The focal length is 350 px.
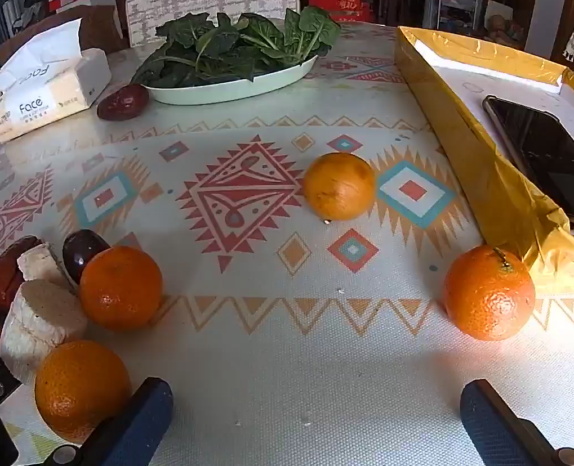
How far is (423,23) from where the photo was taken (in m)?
3.051

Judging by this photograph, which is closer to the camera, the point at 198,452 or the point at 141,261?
the point at 198,452

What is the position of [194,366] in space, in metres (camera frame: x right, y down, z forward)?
(-0.036, 0.049, 0.120)

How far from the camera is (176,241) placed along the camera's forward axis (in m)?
0.166

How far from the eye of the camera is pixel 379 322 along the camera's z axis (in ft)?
0.418

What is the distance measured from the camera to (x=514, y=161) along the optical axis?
18.9 cm

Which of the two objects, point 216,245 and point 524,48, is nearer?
point 216,245

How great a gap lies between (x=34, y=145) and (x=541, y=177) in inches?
17.37

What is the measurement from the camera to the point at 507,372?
4.17 inches

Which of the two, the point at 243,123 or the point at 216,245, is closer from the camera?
the point at 216,245

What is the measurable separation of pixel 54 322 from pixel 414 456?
13.3 centimetres

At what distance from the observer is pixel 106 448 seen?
0.064 meters

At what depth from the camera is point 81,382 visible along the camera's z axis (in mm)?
86

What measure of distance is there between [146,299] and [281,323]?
0.174 feet

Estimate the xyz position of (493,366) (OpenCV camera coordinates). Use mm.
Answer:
(80, 50, 109)

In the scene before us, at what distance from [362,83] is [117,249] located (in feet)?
0.848

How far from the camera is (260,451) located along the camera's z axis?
9.7 centimetres

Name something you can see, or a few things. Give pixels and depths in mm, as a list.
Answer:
- yellow box (502, 186): 129 mm
